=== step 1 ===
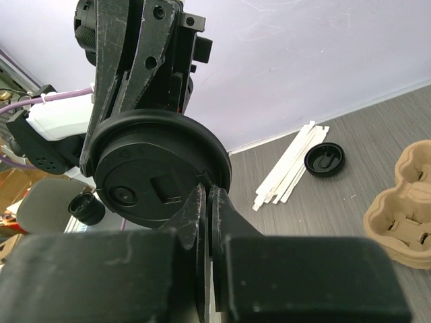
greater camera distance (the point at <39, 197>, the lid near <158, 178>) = the point at <39, 197>
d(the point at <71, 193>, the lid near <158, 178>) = 148.9cm
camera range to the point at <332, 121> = 69.7cm
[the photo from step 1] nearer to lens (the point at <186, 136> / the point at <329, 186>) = the point at <186, 136>
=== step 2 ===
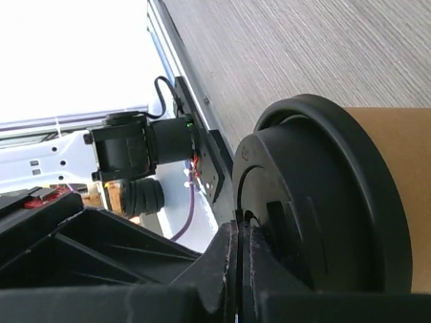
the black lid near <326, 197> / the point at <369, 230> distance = 1.4cm
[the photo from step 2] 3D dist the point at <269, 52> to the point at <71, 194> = 21.8cm
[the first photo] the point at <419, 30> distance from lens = 59.5cm
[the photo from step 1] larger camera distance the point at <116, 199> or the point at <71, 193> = the point at <71, 193>
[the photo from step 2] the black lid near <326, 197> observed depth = 9.6cm
